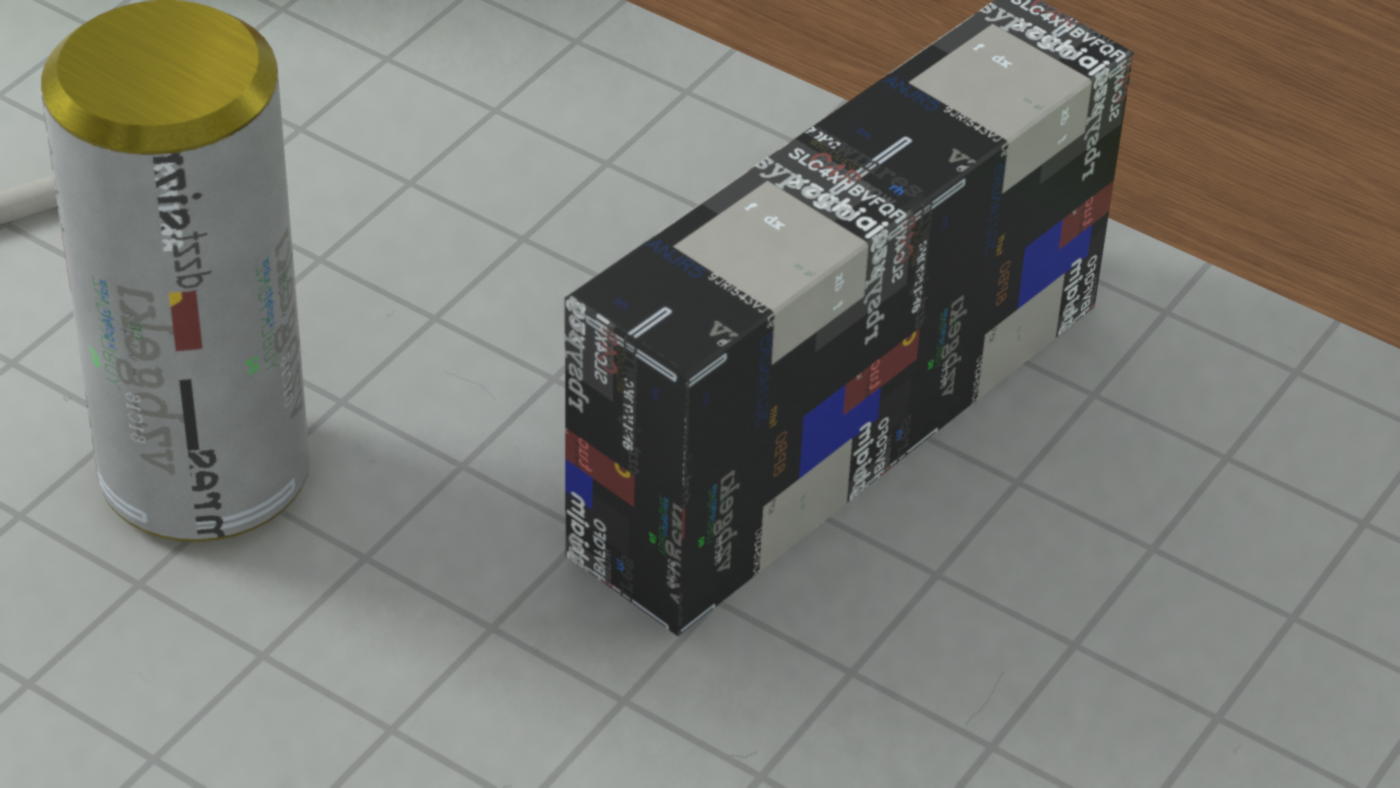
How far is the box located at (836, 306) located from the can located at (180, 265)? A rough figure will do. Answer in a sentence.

My estimate is 153 millimetres.

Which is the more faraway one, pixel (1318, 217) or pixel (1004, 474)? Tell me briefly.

Pixel (1318, 217).

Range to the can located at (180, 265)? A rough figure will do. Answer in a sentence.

I'd estimate 743 millimetres.

